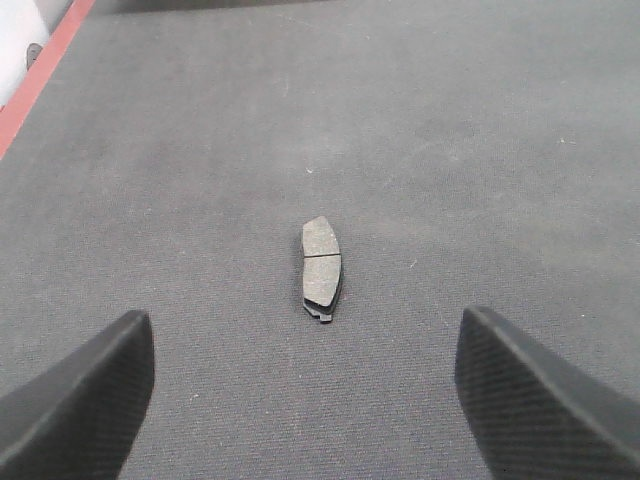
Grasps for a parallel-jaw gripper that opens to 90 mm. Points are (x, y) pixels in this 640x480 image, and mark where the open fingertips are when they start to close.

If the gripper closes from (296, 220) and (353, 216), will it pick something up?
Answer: No

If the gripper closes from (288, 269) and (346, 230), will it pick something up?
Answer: Yes

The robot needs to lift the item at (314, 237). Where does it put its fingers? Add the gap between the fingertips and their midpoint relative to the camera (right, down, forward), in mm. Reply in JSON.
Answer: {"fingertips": [[292, 266], [353, 263]], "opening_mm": 55, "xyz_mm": [13, 43, 441]}

